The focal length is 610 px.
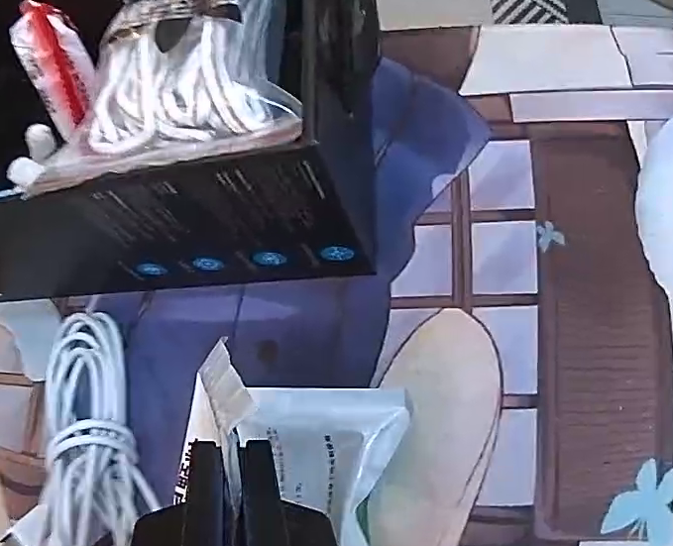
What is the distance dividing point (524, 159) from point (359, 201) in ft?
0.22

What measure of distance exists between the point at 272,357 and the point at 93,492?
7.2 cm

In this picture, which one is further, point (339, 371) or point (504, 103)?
point (504, 103)

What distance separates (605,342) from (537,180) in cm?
5.8

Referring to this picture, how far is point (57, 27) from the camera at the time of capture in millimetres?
191

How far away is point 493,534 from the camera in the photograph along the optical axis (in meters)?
0.16

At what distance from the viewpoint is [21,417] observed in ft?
0.69

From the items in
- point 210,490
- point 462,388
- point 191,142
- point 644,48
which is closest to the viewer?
point 210,490

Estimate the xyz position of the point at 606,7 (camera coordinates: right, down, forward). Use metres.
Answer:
(0.391, -0.369, 0.737)

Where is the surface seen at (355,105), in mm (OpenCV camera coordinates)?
(7, -49, 176)

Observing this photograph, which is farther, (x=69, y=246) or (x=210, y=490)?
(x=69, y=246)

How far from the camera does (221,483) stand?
0.10 m

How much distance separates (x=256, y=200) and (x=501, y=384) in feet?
0.29

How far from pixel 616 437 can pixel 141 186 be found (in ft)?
0.49

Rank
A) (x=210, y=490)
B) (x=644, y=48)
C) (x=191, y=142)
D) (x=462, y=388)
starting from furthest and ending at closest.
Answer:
(x=644, y=48), (x=462, y=388), (x=191, y=142), (x=210, y=490)

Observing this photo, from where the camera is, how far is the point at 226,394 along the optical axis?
14.0 cm

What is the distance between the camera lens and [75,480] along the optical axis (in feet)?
0.54

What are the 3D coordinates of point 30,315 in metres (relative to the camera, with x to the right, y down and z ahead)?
(-0.125, 0.017, 0.227)

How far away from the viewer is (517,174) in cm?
20.0

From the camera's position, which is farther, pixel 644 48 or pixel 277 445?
pixel 644 48

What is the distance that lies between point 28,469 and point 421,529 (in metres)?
0.14

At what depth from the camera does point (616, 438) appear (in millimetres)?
160

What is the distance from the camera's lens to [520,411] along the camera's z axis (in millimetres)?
170
